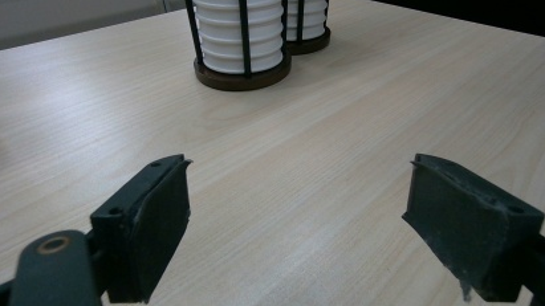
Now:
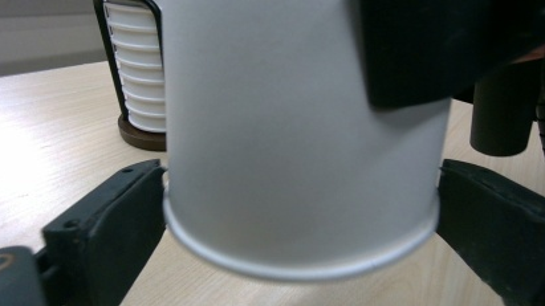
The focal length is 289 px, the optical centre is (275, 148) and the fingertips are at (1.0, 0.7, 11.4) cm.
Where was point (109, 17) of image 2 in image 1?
out of view
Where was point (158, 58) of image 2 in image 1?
out of view
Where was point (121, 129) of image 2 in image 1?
[197, 71]
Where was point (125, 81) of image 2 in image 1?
[200, 23]
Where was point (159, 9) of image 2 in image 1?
out of view
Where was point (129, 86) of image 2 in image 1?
[204, 28]
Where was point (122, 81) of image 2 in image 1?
[198, 24]
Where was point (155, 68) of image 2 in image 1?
[233, 8]
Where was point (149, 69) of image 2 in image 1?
[227, 10]
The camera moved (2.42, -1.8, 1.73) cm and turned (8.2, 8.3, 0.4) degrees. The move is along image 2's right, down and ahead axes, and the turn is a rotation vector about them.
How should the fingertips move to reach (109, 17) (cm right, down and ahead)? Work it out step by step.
Same point in image 1: out of view, so can't triangulate
Estimated depth ≈ 23.2 cm
Right of the camera ≈ -13.5 cm
Down from the camera ≈ -10.6 cm
From the fingertips = (right, down, depth) - fingertips = (-13.5, -10.6, 23.2) - (1.0, 0.7, 11.4) = (-14.5, -11.3, 11.8) cm
Is that point where the fingertips would close? no
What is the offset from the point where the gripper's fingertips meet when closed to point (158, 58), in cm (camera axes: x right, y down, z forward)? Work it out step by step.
Same point in image 1: out of view, so can't triangulate
Estimated depth ≈ 23.1 cm
Right of the camera = (x - centre x) · depth / focal length = (158 - 275) · 23.1 / 289 = -9.4 cm
Down from the camera = (y - centre y) · depth / focal length = (58 - 148) · 23.1 / 289 = -7.2 cm
From the fingertips = (right, down, depth) - fingertips = (-9.4, -7.2, 23.1) - (1.0, 0.7, 11.4) = (-10.4, -7.9, 11.7) cm
Is that point where the fingertips would close? no
